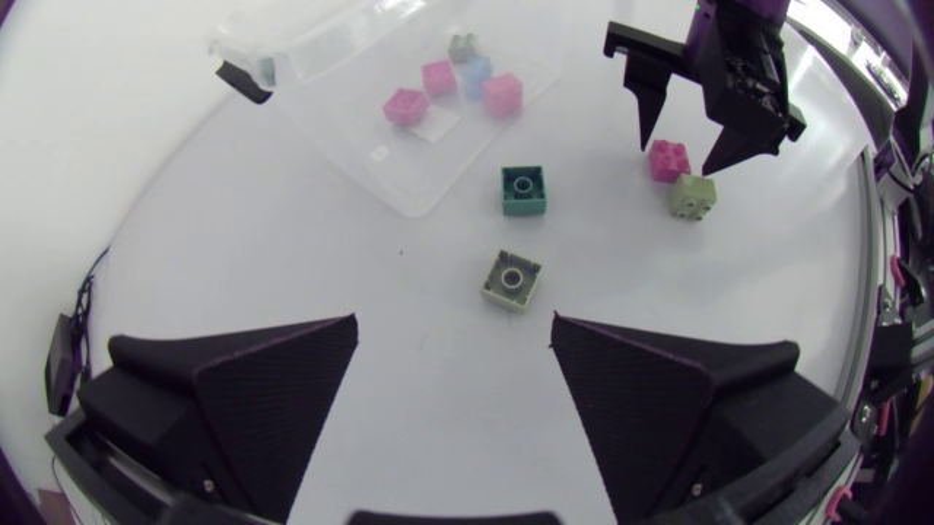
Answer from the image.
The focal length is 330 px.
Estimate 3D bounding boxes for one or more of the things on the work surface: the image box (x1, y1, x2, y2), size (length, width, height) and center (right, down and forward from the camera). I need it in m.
1. teal toy block: [668, 174, 717, 222]; [0.034, 0.025, 0.031]; [0.176, -0.045, 0.215] m
2. teal toy block: [482, 249, 541, 314]; [0.034, 0.031, 0.022]; [0.029, 0.015, 0.217] m
3. teal toy block: [502, 166, 547, 216]; [0.032, 0.031, 0.022]; [0.044, -0.051, 0.241] m

